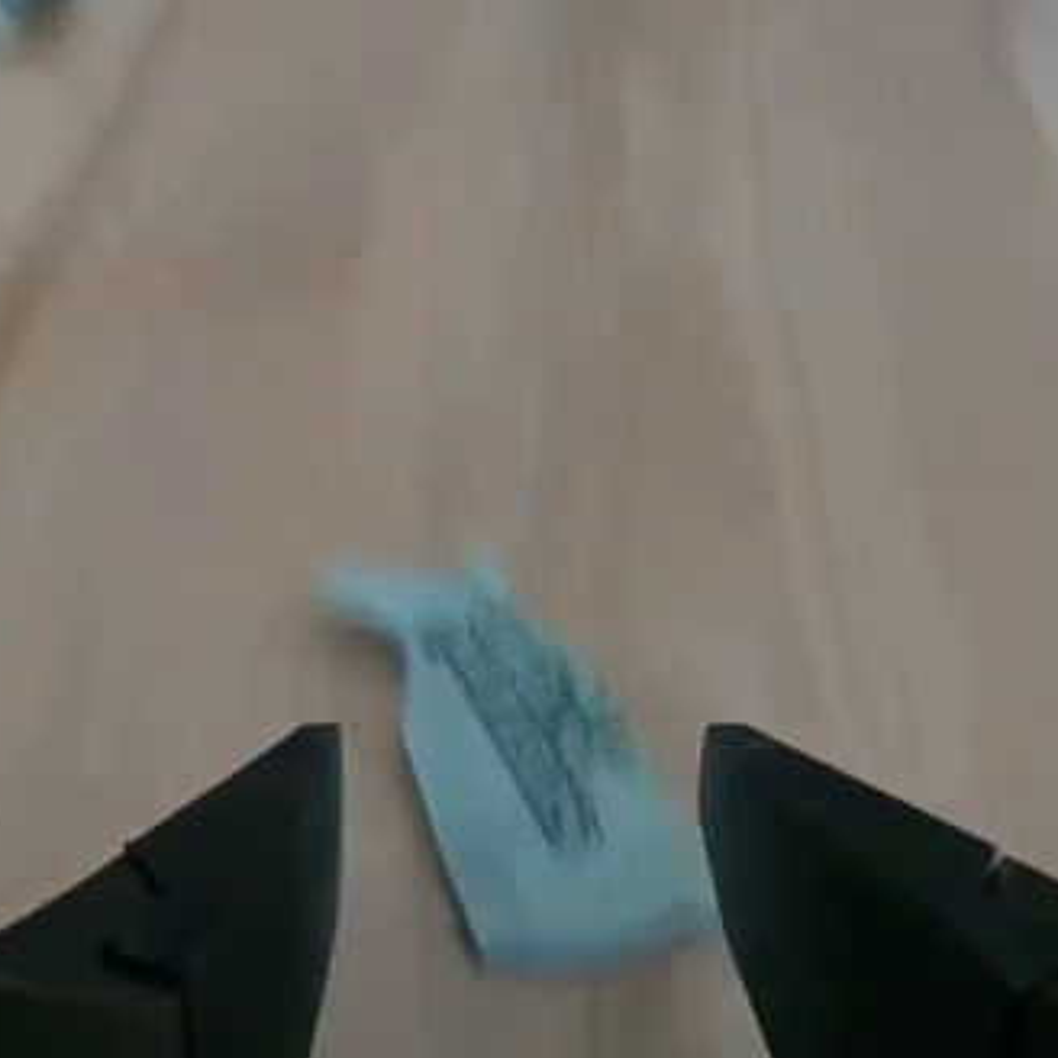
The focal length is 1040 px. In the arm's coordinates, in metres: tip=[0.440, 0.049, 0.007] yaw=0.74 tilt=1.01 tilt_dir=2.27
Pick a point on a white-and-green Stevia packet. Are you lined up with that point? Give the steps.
White-and-green Stevia packet: at (517, 775)
Spot straight below the gripper: (503, 811)
Error right in the picture: about 0.002 m
Error up in the picture: about 0.005 m
Picture right, in the arm's axes = (cos(yaw), sin(yaw)) = (cos(0.74), sin(0.74)) = (0.738, 0.674)
Picture up, in the arm's axes = (-sin(yaw), cos(yaw)) = (-0.674, 0.738)
Move = error right * picture right + error up * picture up = 0.002 * (0.738, 0.674) + 0.005 * (-0.674, 0.738) = (-0.002, 0.005) m
Goal = tip + move = (0.440, 0.049) + (-0.002, 0.005) = (0.438, 0.054) m
Distance to move = sqrt((-0.002)^2 + 0.005^2) = 0.005 m
Lined up (within 0.02 m)? 0.005 < 0.02, so yes
